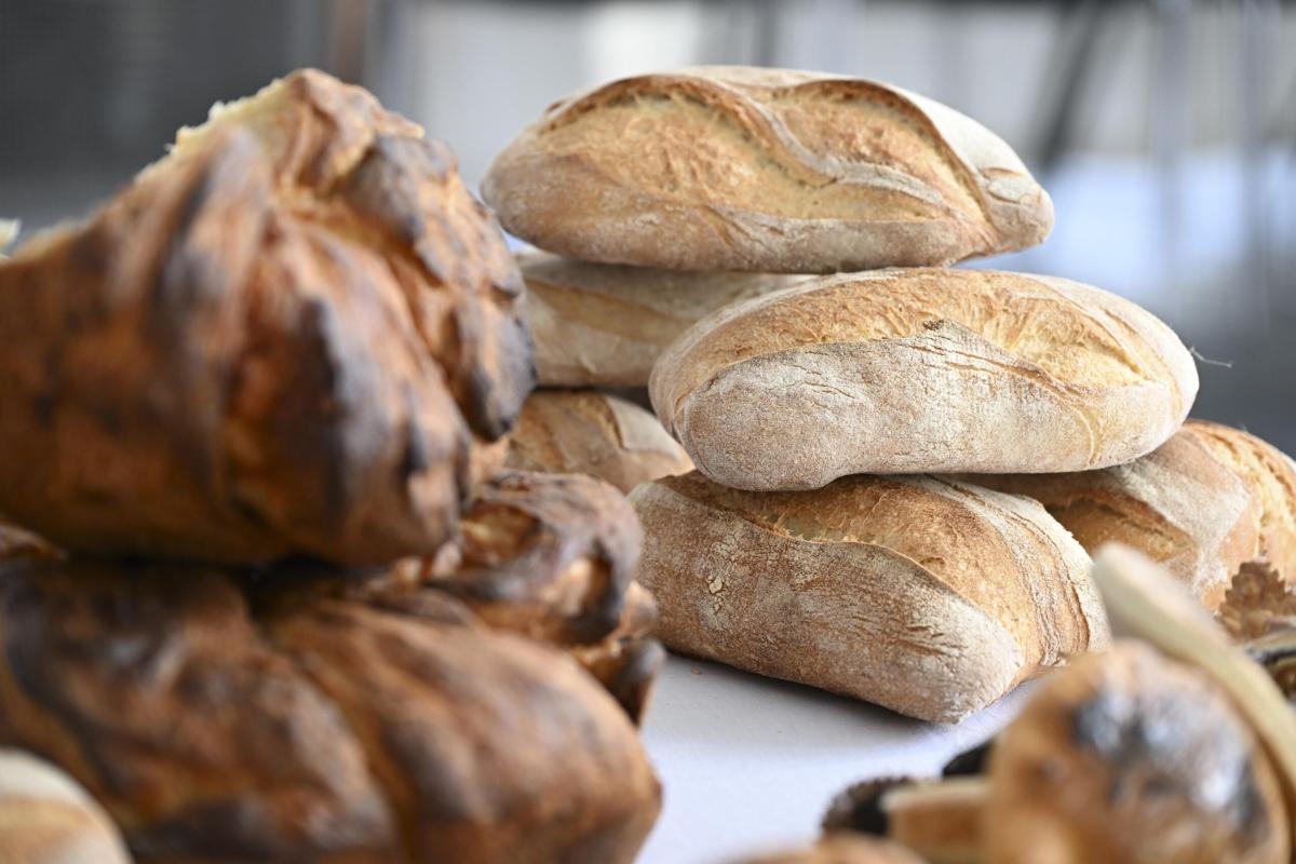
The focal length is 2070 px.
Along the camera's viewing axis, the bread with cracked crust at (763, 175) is 97.0 centimetres out.
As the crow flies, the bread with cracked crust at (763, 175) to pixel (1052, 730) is 43.8 centimetres.
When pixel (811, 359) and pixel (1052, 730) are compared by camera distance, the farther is pixel (811, 359).
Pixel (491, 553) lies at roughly 66.1 centimetres from the camera.
